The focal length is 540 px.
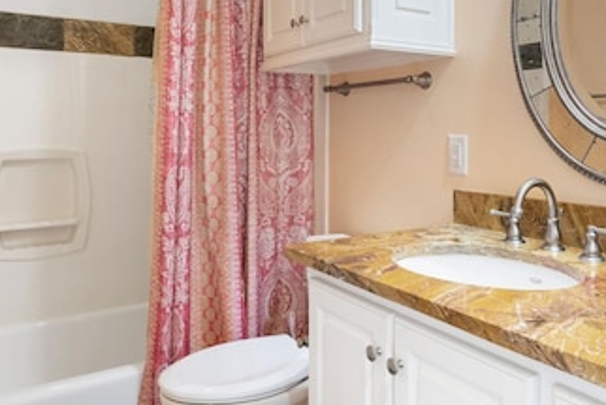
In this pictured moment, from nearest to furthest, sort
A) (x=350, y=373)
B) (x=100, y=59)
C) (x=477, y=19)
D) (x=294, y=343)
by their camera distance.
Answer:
(x=350, y=373)
(x=477, y=19)
(x=294, y=343)
(x=100, y=59)

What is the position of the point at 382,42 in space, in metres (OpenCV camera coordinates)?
(0.23, -0.45, 1.46)

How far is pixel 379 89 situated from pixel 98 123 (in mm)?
1406

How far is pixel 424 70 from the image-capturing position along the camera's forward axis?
1696mm

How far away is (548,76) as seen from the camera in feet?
4.28

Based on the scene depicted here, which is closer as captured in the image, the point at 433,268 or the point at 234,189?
the point at 433,268

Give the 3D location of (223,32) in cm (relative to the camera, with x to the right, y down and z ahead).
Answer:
(-29, -63, 195)

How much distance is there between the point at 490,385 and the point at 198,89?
4.78ft

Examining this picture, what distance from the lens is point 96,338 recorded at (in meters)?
2.66

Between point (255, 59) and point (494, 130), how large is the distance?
957 millimetres

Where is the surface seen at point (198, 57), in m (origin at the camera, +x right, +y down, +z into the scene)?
(-0.38, -0.54, 1.94)

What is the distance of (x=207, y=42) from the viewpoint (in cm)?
193

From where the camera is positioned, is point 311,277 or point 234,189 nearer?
point 311,277

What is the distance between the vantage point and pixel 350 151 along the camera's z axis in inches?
82.5

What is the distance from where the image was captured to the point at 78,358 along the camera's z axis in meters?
2.62

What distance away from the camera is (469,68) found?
155cm

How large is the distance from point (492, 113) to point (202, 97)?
1.02m

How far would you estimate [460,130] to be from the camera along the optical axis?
1598 millimetres

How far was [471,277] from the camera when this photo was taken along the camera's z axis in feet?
4.28

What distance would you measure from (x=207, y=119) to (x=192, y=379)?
33.8 inches

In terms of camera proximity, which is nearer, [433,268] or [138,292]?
[433,268]

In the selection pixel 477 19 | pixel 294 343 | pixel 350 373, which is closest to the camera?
pixel 350 373

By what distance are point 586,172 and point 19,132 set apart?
226 cm
